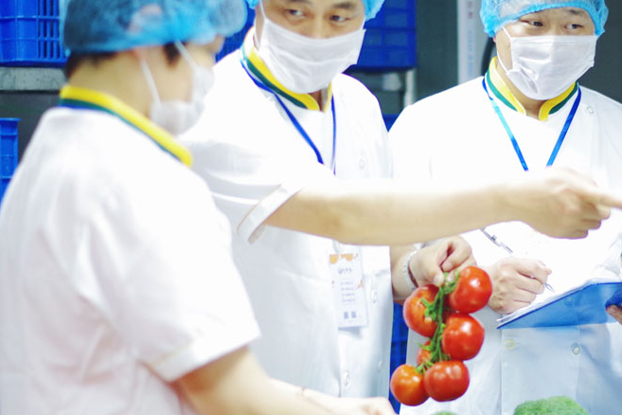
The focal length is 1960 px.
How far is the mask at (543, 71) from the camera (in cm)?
316.0
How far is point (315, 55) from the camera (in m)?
2.865
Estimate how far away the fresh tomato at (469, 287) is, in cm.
258.0
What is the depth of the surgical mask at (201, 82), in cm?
238.0
